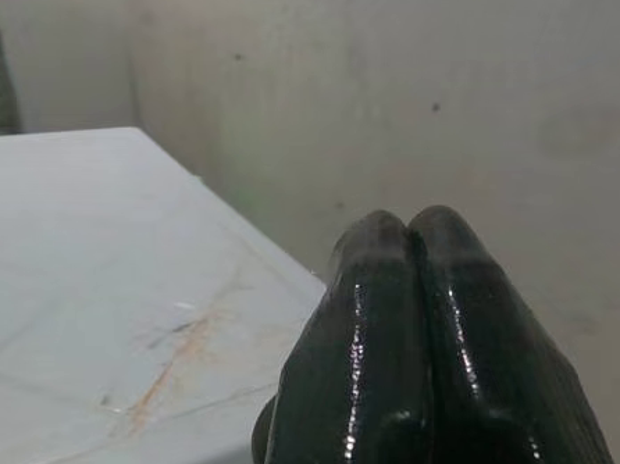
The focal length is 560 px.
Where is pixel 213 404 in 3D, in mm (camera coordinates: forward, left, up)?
(329, 54, -97)

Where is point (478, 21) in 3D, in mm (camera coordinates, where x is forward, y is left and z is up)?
(527, -164, 204)

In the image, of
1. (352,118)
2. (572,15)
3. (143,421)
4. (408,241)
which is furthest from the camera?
(352,118)

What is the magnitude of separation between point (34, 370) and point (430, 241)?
13.68 inches

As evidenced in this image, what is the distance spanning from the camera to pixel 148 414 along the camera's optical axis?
1.062 ft

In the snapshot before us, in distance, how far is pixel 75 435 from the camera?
1.022 ft

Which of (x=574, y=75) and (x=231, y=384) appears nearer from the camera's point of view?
(x=231, y=384)

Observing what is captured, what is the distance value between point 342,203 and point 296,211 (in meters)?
0.14

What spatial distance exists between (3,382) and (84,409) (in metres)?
0.06

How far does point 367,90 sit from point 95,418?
0.54 meters

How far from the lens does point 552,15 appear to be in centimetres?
45.2

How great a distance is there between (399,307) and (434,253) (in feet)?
0.04

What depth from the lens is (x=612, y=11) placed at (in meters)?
0.41

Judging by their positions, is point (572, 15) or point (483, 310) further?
point (572, 15)

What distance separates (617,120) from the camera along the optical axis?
417 millimetres

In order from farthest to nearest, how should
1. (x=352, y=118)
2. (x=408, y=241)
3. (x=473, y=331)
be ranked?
1. (x=352, y=118)
2. (x=408, y=241)
3. (x=473, y=331)

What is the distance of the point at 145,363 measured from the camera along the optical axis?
1.207ft

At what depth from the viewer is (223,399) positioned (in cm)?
33.3

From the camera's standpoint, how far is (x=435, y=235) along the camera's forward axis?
82mm

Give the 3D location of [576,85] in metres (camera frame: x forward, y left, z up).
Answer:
(0.443, -0.219, 0.120)

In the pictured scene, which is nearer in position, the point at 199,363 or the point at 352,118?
the point at 199,363

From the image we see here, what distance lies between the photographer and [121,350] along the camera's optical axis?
38.0 centimetres

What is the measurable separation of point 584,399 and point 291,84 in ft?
2.86
